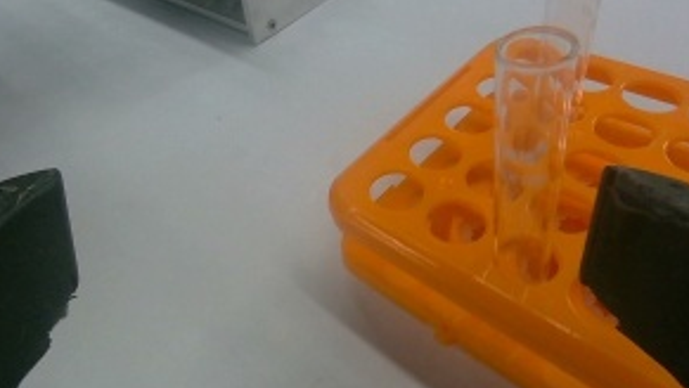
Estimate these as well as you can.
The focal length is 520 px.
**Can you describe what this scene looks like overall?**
An orange plastic rack with rows of round holes sits on a pale surface, holding clear tubes. Two dark gripper fingers come in from the left and right edges, and the corner of a light metallic-looking object shows at the top.

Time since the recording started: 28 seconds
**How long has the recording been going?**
The recording has been going for 28 seconds.

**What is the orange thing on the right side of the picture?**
It is a plastic test tube rack with round holes.

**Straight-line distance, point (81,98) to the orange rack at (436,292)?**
~25.8 centimetres

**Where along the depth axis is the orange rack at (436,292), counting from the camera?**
~16.5 centimetres

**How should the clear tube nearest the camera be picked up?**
Grip it gently near the top and lift it straight up so it doesn't crack or catch on its hole.

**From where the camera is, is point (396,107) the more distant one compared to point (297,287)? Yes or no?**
yes

